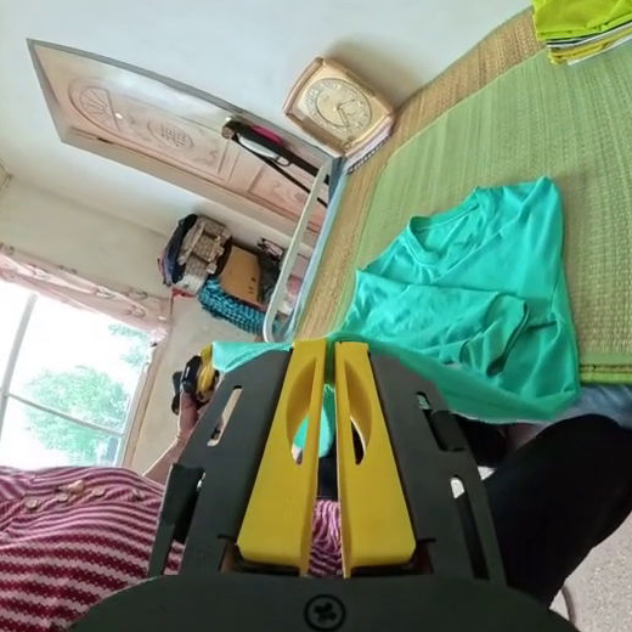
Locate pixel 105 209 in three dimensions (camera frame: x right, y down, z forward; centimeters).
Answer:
(-190.9, -99.8, 270.5)

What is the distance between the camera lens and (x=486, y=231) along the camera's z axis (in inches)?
21.42

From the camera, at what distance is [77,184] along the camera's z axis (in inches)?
93.76

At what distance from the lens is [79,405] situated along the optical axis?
105.14 inches

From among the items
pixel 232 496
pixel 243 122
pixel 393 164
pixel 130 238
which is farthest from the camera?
pixel 130 238

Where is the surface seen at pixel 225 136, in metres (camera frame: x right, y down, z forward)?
(-0.415, -0.827, 1.432)

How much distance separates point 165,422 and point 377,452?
10.647 ft

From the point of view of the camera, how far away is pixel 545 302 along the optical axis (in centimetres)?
37.7

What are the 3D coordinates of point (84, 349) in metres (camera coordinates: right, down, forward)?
(-2.127, 0.262, 2.709)

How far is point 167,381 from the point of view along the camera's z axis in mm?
2893

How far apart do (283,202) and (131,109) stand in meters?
1.066

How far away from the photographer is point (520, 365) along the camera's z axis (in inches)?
14.58

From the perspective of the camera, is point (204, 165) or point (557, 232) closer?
point (557, 232)

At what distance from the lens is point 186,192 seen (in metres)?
2.153

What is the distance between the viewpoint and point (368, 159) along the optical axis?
1.188 metres

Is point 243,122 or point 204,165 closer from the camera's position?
point 243,122

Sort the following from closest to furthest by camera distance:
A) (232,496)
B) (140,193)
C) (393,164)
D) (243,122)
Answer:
(232,496) → (393,164) → (243,122) → (140,193)

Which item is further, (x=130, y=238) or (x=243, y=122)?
(x=130, y=238)

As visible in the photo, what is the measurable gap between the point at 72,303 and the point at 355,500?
10.471 ft

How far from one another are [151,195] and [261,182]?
977mm

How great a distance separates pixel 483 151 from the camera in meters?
0.624

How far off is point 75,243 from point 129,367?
1.227m

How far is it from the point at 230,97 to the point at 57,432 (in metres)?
3.130
